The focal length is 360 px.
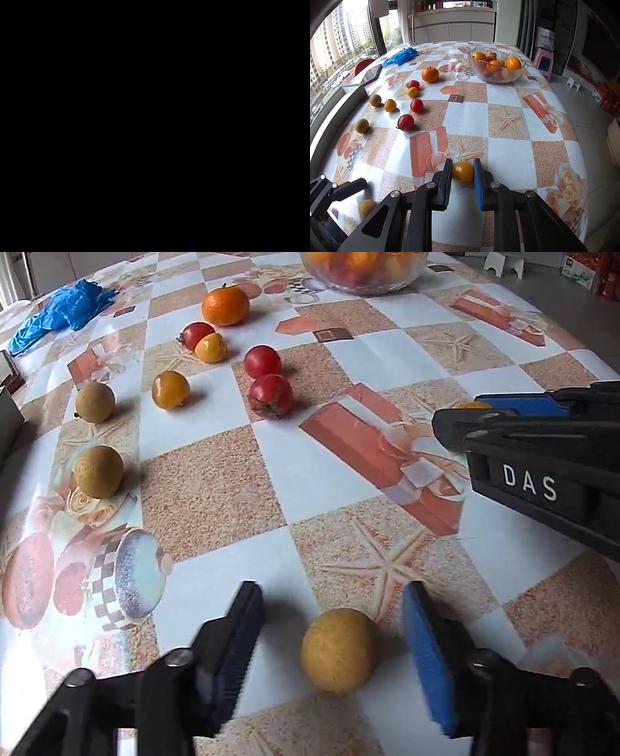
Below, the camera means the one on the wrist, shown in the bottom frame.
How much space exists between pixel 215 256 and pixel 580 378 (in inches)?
18.16

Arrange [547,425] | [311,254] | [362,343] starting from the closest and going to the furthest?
[547,425]
[362,343]
[311,254]

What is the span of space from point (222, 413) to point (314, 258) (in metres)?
0.179

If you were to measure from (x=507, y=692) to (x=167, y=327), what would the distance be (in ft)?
1.083

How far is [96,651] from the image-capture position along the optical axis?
11.8 centimetres

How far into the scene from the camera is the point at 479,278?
299 mm

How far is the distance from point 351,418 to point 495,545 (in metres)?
0.097

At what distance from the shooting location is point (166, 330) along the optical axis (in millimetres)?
263

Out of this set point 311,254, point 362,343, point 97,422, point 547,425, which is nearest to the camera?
point 547,425

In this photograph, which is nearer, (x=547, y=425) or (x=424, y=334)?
(x=547, y=425)

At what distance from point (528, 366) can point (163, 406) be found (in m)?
0.247

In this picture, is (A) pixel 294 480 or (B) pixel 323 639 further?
(A) pixel 294 480

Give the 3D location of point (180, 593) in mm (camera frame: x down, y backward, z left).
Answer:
(35, -132, 52)

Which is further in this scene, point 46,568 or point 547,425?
point 46,568

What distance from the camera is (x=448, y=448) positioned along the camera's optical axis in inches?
6.47

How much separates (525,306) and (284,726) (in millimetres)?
383

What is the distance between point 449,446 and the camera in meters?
0.161

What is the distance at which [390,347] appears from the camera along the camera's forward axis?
0.729 ft

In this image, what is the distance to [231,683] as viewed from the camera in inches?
3.15

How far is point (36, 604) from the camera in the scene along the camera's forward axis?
0.129 meters

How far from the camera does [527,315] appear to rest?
9.86 inches

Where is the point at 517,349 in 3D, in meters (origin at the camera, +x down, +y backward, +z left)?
(-0.120, -0.223, -0.158)

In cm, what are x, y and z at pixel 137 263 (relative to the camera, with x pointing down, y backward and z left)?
(-39.5, -44.3, 29.5)
